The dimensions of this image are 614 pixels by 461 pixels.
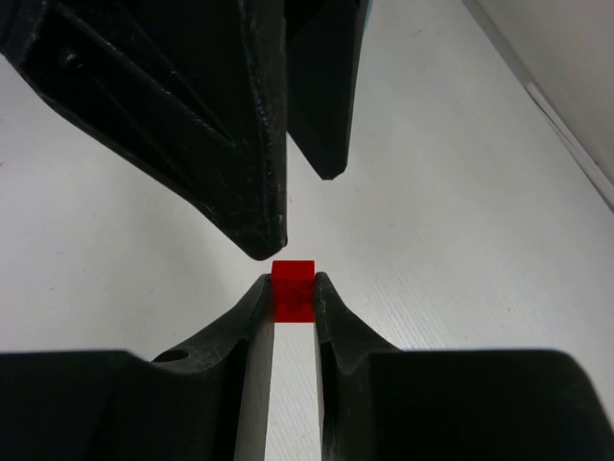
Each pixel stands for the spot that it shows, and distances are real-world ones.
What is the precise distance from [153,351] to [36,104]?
272 mm

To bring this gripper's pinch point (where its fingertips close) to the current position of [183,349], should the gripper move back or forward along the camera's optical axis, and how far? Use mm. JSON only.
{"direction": "back", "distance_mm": 71}

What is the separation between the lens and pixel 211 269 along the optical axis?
34.0 cm

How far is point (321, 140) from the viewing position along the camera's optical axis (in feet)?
0.56

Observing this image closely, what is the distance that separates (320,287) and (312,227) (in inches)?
8.99

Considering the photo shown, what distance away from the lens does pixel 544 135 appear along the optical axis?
0.38 metres

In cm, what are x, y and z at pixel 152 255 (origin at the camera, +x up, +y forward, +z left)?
(-2.0, 34.1, 14.1)

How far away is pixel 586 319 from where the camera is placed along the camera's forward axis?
340 millimetres

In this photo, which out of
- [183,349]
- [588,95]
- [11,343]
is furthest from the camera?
[588,95]

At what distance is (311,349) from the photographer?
32.7 centimetres

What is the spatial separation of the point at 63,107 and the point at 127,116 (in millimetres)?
15

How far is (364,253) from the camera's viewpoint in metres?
0.35

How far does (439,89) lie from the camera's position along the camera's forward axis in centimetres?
38.9

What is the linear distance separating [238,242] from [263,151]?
0.03m

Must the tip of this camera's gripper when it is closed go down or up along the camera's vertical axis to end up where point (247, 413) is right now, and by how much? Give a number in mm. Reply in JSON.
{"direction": "down", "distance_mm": 17}

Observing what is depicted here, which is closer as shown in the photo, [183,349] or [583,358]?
[183,349]

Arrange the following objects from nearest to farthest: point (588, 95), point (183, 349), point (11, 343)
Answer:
point (183, 349)
point (11, 343)
point (588, 95)

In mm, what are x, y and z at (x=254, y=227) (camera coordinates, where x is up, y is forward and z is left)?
(2, 113, 16)

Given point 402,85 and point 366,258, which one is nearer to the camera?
point 366,258

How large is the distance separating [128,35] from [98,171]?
315 millimetres

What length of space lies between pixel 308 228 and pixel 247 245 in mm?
234

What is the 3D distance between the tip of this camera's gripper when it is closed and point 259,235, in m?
0.04

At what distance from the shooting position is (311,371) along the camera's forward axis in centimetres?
32.3

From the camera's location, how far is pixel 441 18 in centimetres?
40.8

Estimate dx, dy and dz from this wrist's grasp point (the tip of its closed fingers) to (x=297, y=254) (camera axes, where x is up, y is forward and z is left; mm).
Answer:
(0, 196, 5)

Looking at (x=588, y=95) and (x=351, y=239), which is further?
(x=588, y=95)

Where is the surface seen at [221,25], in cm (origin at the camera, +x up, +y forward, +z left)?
(4.5, 8.1, 1.9)
